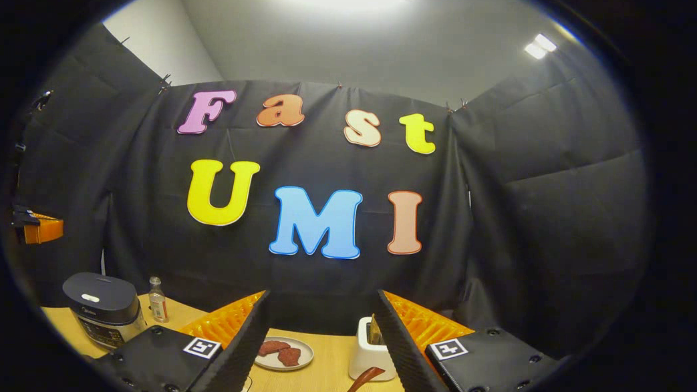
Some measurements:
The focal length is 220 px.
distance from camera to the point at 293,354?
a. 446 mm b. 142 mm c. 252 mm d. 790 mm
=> a. 446 mm
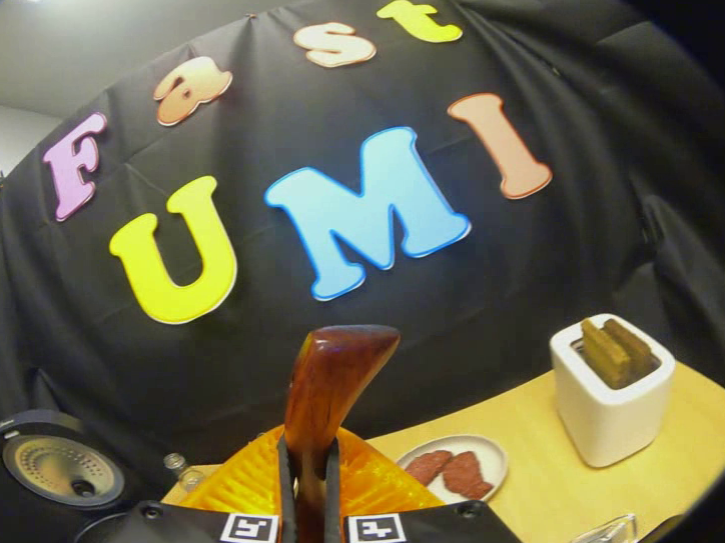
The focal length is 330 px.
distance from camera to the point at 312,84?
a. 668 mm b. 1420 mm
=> a. 668 mm
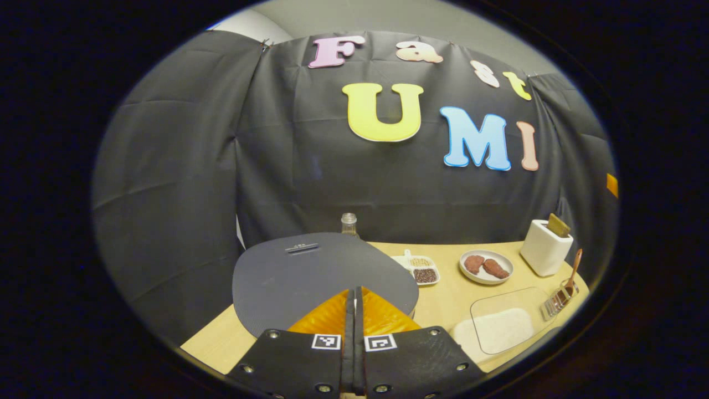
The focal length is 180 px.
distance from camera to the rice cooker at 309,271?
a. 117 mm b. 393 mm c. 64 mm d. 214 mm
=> d. 214 mm
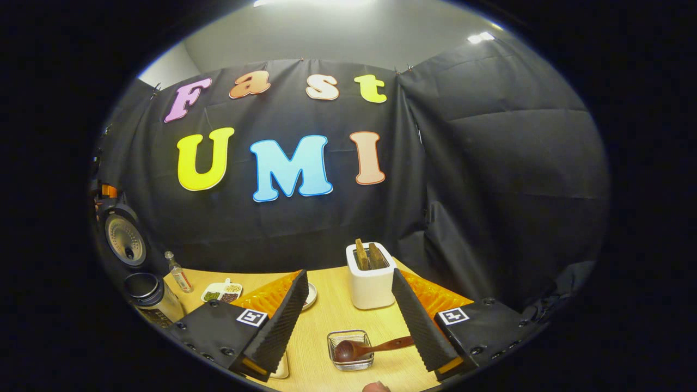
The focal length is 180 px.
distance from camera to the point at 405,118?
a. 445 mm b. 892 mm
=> b. 892 mm
